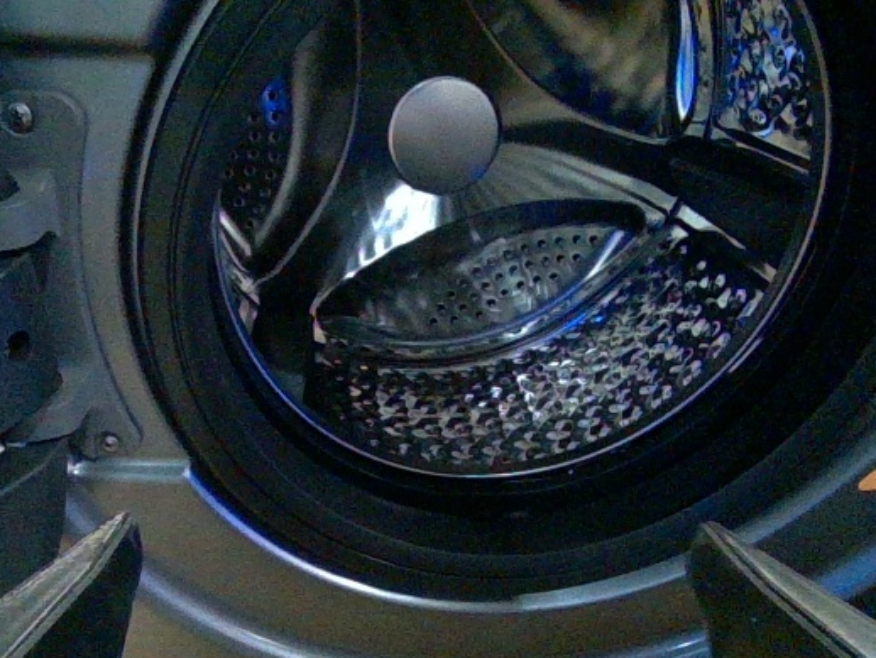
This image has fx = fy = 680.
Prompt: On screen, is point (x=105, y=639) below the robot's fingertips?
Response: yes

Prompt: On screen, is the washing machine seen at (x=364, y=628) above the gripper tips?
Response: no

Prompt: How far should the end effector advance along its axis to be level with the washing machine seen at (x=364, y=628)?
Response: about 0.198 m

